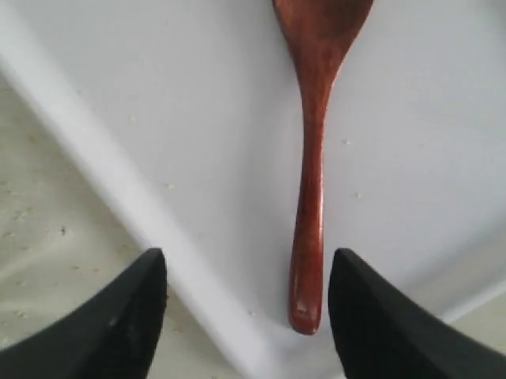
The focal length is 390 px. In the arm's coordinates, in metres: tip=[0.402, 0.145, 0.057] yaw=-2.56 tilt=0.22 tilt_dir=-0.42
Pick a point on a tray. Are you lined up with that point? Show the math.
Tray: at (169, 100)
Going straight down, the gripper lands at: (264, 219)
Offset right in the image ≈ -0.044 m
Offset up in the image ≈ 0.053 m
Image right, in the arm's axes = (cos(yaw), sin(yaw)) = (cos(-2.56), sin(-2.56)) = (-0.836, -0.549)
Image up, in the arm's axes = (-sin(yaw), cos(yaw)) = (0.549, -0.836)
Move = offset right * image right + offset up * image up = -0.044 * (-0.836, -0.549) + 0.053 * (0.549, -0.836) = (0.066, -0.020) m
Goal = tip + move = (0.402, 0.145) + (0.066, -0.020) = (0.468, 0.125) m
Distance to move = sqrt(0.066^2 + (-0.020)^2) = 0.069 m
Lined up (within 0.02 m)? 0.069 >= 0.02, so no
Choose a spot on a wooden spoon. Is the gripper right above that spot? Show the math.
Wooden spoon: at (320, 29)
Going straight down, the gripper lands at: (264, 219)
Offset right in the image ≈ 0.020 m
Offset up in the image ≈ 0.081 m
Image right, in the arm's axes = (cos(yaw), sin(yaw)) = (cos(-2.56), sin(-2.56)) = (-0.836, -0.549)
Image up, in the arm's axes = (-sin(yaw), cos(yaw)) = (0.549, -0.836)
Move = offset right * image right + offset up * image up = 0.020 * (-0.836, -0.549) + 0.081 * (0.549, -0.836) = (0.028, -0.079) m
Goal = tip + move = (0.402, 0.145) + (0.028, -0.079) = (0.430, 0.066) m
Distance to move = sqrt(0.028^2 + (-0.079)^2) = 0.084 m
Lined up (within 0.02 m)? 0.084 >= 0.02, so no
